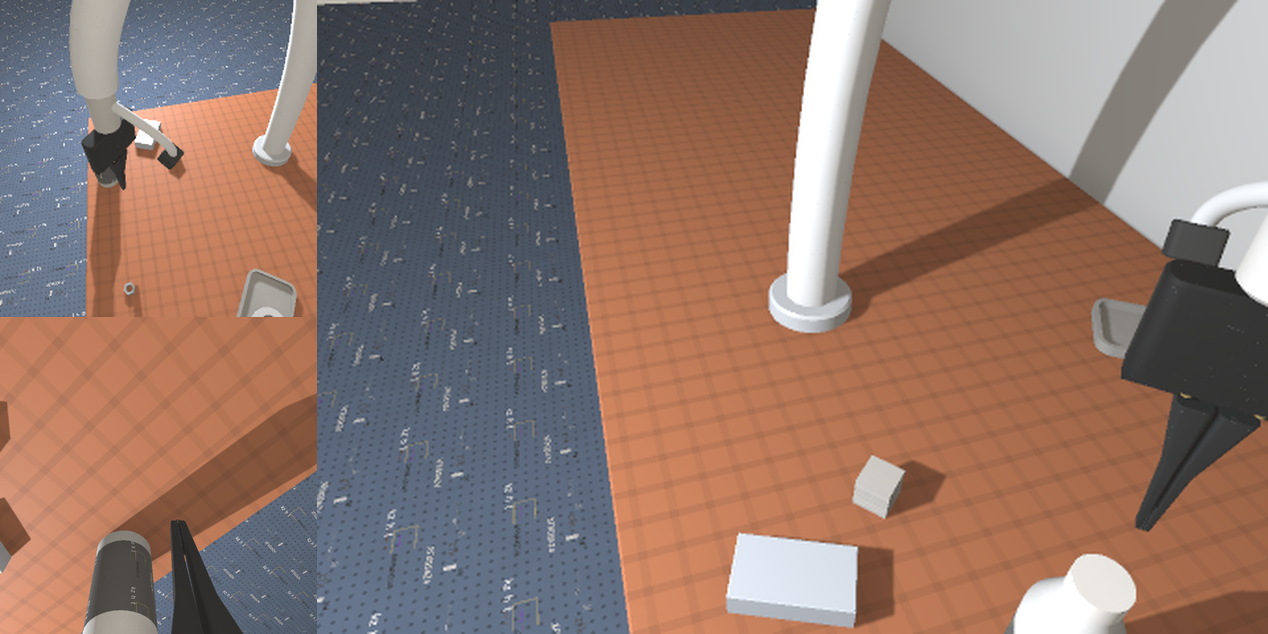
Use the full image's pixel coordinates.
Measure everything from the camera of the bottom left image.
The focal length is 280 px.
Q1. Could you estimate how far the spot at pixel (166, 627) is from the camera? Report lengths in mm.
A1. 1370 millimetres.

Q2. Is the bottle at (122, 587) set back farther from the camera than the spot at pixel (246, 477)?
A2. No.

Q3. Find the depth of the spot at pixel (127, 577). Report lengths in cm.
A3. 21.6 centimetres.

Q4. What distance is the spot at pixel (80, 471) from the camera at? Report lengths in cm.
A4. 23.9 centimetres.

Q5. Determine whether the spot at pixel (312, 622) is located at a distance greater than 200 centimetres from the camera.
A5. No.

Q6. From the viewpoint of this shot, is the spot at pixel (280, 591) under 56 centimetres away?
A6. No.

